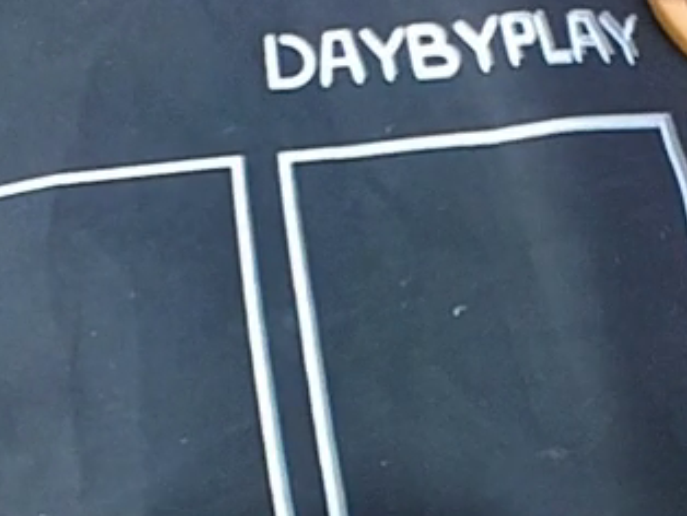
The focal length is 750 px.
From where the picture was taken, point column 202, row 29 is about 12.7 cm away.
The camera's distance to point column 127, row 407 comes out to 10.6 cm.
Measured from the camera, point column 451, row 127 is 12.4 cm away.
Point column 259, row 158 sits 12.0 cm from the camera.
Point column 160, row 112 sits 12.2 cm from the camera.
Point column 552, row 250 appears at a camera distance of 11.8 cm.
The camera is separated from point column 103, row 344 by 10.9 cm.
